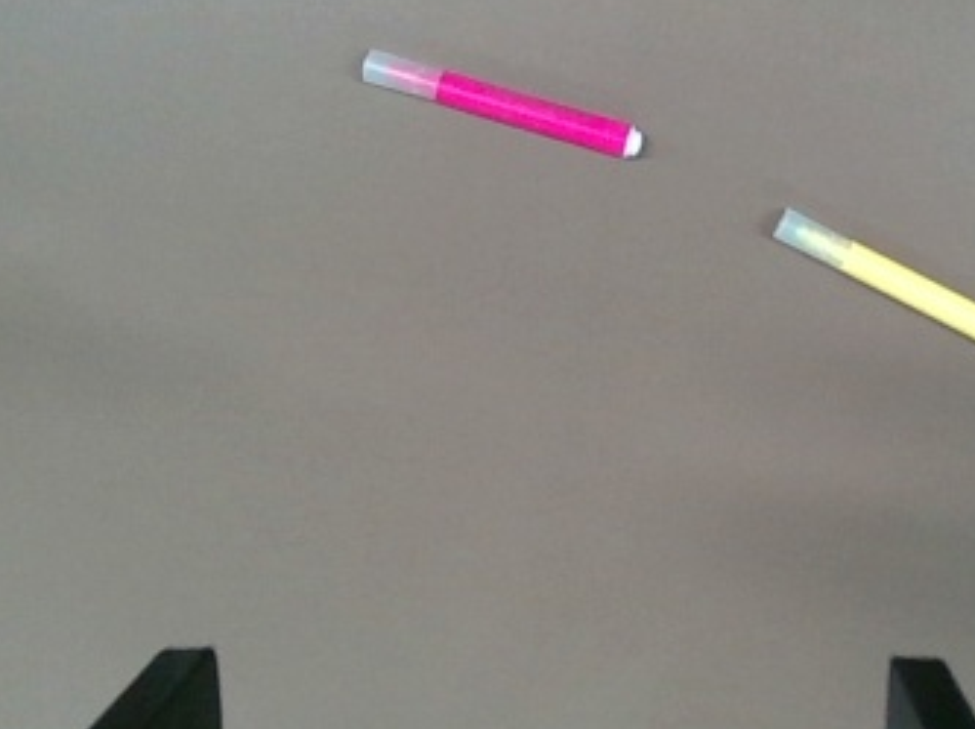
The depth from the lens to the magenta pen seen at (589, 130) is 532mm.
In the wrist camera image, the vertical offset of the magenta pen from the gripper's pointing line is 84mm up.
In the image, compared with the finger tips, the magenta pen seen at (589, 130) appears higher.
